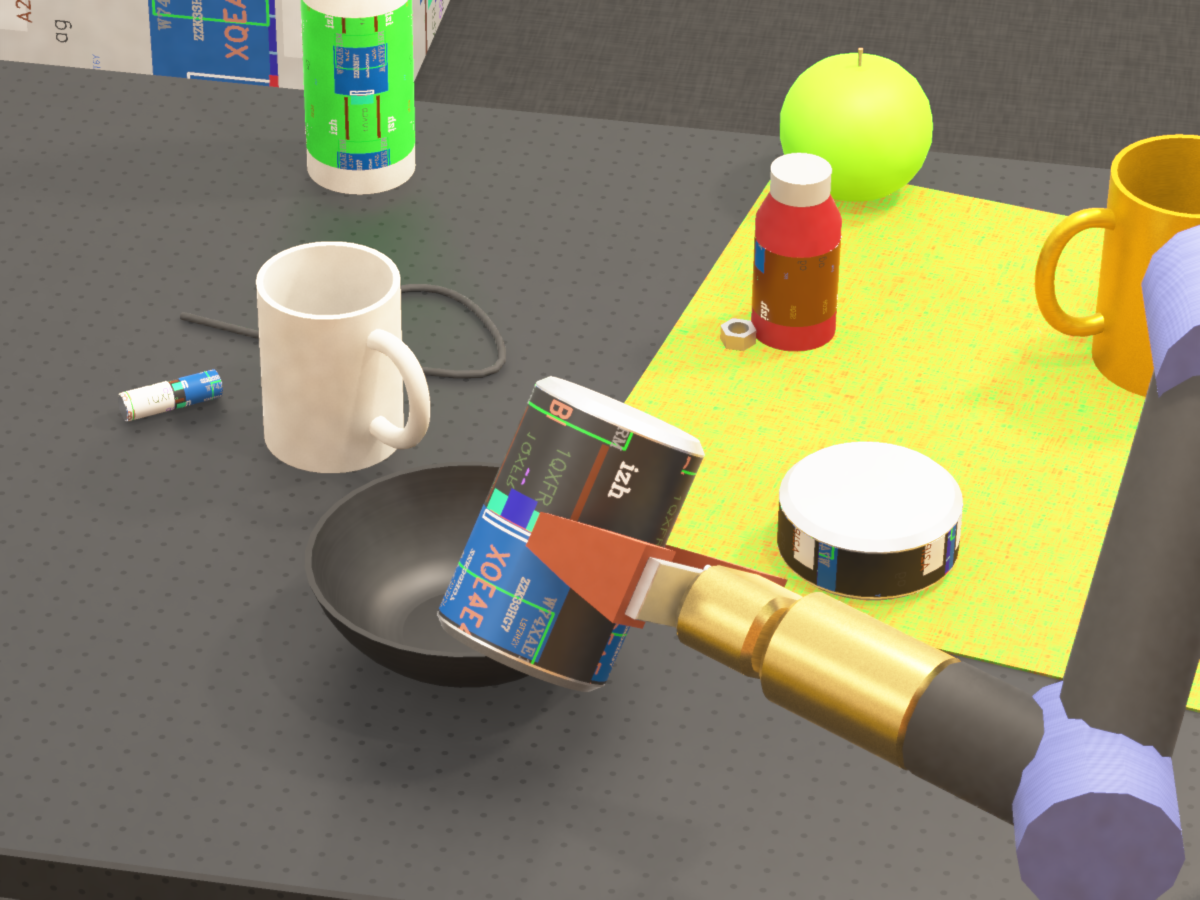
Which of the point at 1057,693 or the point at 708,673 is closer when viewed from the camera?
the point at 1057,693

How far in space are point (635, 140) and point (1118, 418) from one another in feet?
1.17

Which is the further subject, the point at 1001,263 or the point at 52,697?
the point at 1001,263

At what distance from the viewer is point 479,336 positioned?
1.86m

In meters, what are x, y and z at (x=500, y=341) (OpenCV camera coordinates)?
(-0.050, -0.055, 1.848)

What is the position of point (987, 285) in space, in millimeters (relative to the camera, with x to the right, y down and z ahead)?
(202, -86, 1901)

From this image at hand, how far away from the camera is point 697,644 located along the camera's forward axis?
141.2cm

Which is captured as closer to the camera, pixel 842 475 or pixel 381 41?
pixel 842 475

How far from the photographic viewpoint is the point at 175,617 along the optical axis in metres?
1.67

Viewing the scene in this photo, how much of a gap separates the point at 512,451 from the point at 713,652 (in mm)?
123

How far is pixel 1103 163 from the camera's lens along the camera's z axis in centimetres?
354.0

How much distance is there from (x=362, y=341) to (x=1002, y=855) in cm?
40.2

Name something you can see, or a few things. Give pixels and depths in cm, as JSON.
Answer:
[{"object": "bottle", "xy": [796, 256], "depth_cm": 181.6}, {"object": "can", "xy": [869, 521], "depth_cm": 167.2}]

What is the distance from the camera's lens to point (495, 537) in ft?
4.77

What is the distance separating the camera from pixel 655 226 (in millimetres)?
1948

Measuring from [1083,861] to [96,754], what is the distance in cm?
47.3

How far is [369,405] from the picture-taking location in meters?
1.75

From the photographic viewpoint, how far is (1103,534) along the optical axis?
5.659 ft
